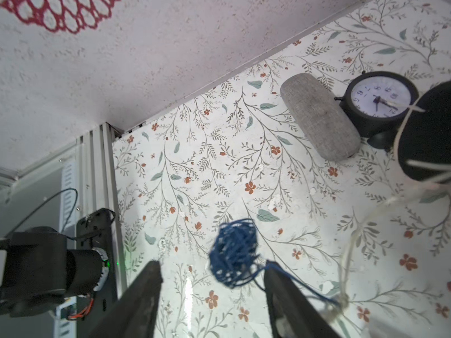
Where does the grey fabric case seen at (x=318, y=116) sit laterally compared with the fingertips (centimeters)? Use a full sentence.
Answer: Centering the tool tip on the grey fabric case seen at (x=318, y=116) calls for a sideways translation of 16.3 cm to the right.
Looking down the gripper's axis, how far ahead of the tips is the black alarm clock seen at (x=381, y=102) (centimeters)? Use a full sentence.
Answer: The axial distance from the jaws to the black alarm clock seen at (x=381, y=102) is 22.2 cm.
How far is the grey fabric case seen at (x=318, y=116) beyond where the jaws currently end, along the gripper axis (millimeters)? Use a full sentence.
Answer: The approach-axis offset between the TCP and the grey fabric case seen at (x=318, y=116) is 233 mm.
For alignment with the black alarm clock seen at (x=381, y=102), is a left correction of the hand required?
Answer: No.
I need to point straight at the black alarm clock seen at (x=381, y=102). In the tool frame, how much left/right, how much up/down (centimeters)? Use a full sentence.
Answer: Aligning the claw with the black alarm clock seen at (x=381, y=102) in the tool frame takes 24.2 cm to the right and 4.2 cm up.
